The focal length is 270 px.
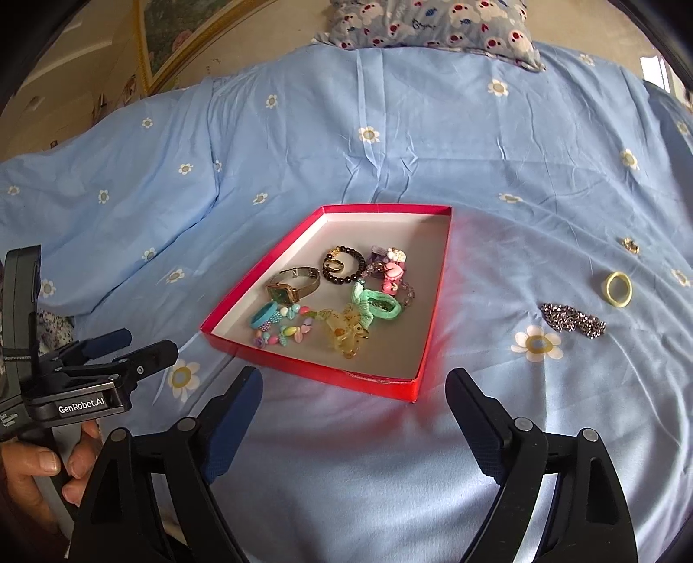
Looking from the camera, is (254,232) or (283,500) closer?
(283,500)

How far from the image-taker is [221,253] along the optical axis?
0.458 metres

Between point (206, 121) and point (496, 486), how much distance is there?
110.3 cm

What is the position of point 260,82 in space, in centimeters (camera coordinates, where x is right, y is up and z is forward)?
(-27.1, 63.3, 55.9)

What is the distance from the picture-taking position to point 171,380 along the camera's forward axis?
8.62 inches

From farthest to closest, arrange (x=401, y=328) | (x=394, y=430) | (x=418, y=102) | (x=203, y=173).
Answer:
(x=203, y=173), (x=418, y=102), (x=401, y=328), (x=394, y=430)

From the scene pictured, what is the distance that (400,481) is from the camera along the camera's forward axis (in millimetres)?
113

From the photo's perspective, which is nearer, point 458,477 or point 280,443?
point 458,477

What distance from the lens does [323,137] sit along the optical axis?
1.801 feet

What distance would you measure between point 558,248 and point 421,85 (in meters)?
0.468

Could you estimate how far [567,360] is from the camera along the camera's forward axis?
0.154 metres

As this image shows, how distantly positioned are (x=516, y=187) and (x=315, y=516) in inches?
20.68

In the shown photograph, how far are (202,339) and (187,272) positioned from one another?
262 millimetres

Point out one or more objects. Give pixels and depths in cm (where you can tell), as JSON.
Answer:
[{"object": "patterned pillow", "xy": [433, 24]}, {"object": "green-faced watch", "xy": [287, 290], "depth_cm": 26.9}, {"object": "yellow ring", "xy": [618, 289]}, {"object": "green hair tie", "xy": [381, 305]}, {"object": "red shallow box", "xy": [328, 372], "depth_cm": 17.5}]

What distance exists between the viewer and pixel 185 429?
0.210ft

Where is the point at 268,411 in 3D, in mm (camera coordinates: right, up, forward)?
(-63, -85, 180)

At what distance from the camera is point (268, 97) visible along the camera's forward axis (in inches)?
22.29

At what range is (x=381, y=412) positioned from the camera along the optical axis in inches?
6.55
